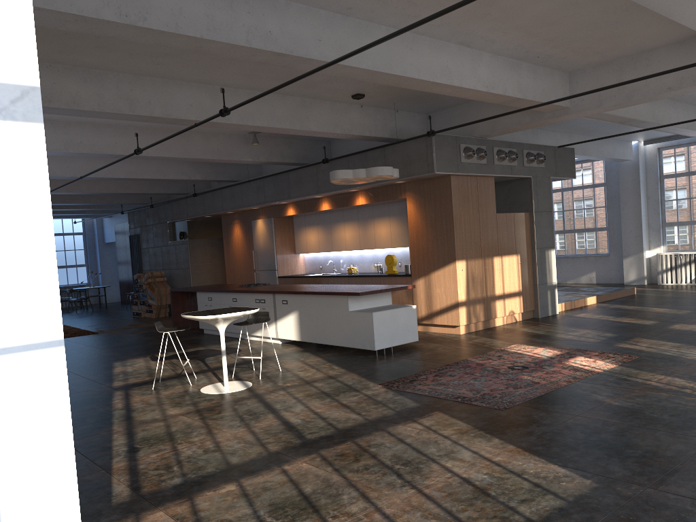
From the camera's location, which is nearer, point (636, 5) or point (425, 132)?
point (636, 5)

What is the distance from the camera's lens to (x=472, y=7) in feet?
20.1

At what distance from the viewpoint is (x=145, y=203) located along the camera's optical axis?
19261mm

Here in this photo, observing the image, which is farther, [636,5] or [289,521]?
[636,5]

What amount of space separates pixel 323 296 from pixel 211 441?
4.38m

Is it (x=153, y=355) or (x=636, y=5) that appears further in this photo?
(x=153, y=355)

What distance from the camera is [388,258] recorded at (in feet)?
38.9

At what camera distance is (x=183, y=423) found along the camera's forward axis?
5.92 m

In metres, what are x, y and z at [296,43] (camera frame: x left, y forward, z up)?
(0.73, 5.72, 2.19)

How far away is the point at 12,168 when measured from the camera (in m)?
1.62

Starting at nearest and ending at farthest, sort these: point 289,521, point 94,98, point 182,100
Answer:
point 289,521
point 94,98
point 182,100

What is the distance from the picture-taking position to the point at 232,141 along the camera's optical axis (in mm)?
11705

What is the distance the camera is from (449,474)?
418cm

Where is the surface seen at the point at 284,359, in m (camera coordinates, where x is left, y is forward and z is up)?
(1.34, 9.03, -1.29)

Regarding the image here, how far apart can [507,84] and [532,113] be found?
5.53ft

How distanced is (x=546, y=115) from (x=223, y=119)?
485 centimetres

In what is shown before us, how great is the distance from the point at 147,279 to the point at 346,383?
38.7ft

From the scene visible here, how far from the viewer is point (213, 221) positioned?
57.1 ft

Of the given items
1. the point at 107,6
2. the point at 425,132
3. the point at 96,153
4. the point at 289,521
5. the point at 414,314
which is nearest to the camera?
the point at 289,521

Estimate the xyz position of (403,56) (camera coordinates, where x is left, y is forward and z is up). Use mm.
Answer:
(-328, 6669, 2409)

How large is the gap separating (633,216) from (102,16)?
15.5 m

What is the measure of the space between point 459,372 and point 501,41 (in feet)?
13.2

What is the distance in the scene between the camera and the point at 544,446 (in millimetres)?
4593
